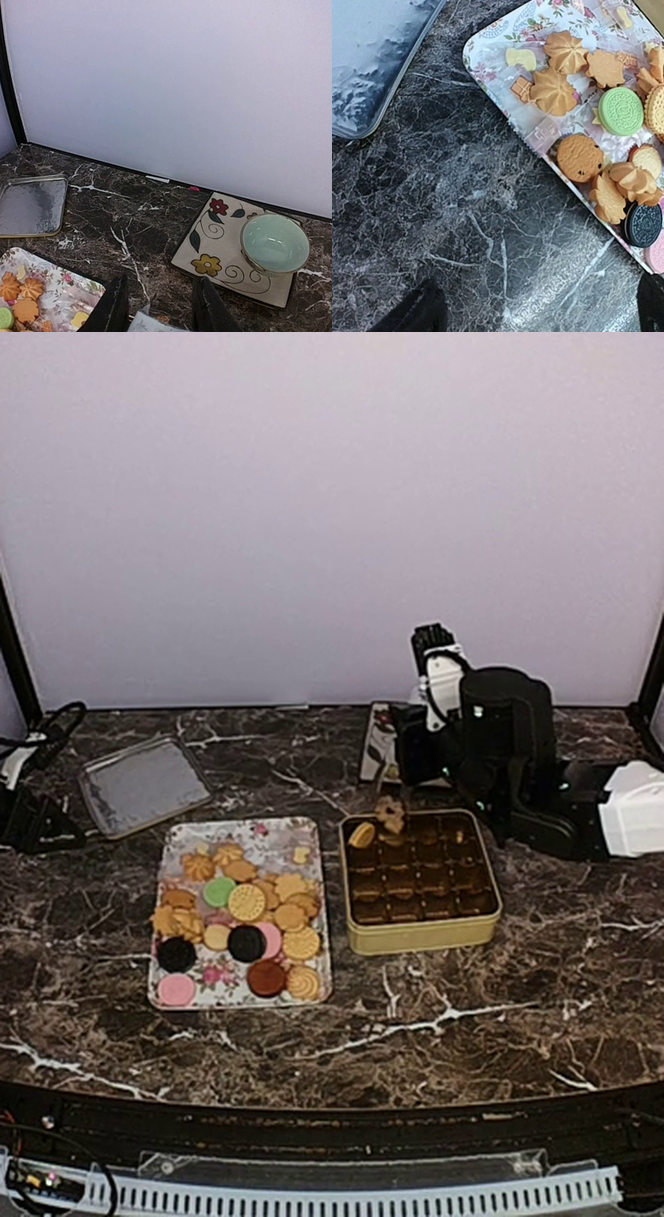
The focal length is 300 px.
Operator: How far are the gripper fingertips from the flowery tray at (490, 36)? Roughly is fine. Say it as you would aloud.
Robot: Twenty-one centimetres
